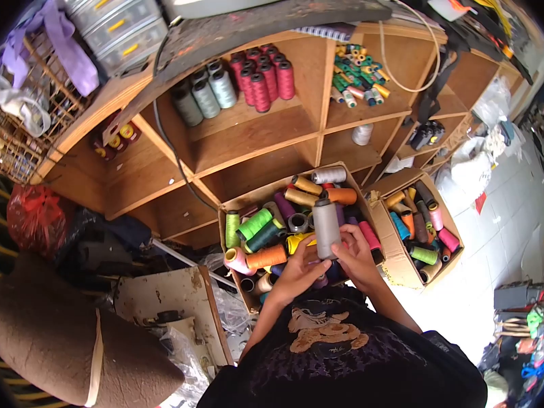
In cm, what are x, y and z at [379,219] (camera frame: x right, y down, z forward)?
(39.0, 5.3, 68.6)

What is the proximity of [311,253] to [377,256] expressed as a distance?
266 mm

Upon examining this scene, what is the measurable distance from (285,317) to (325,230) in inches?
7.05

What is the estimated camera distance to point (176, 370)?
0.355 meters

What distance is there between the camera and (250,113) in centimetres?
53.2

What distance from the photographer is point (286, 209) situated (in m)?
0.628

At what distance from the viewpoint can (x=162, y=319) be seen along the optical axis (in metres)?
0.531

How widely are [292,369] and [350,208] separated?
54.9 centimetres

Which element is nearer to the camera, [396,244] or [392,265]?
[396,244]

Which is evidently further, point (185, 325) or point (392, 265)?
point (392, 265)

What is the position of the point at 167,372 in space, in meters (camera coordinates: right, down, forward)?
(-0.252, 0.397, 0.327)

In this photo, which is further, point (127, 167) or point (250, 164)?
point (250, 164)

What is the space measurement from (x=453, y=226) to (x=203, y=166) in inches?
35.93

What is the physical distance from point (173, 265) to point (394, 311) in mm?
1057

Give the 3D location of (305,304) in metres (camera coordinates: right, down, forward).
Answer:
(0.064, 0.191, 0.361)

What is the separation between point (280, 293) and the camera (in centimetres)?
35.1

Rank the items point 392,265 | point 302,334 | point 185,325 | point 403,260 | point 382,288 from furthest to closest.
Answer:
point 392,265, point 403,260, point 185,325, point 382,288, point 302,334

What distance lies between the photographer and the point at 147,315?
0.621 metres

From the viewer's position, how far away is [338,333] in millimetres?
260

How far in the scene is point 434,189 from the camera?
2.188ft

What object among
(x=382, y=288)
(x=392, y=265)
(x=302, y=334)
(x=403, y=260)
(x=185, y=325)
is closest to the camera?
(x=302, y=334)

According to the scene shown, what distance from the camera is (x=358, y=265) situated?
0.334m

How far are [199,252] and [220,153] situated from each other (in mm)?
859
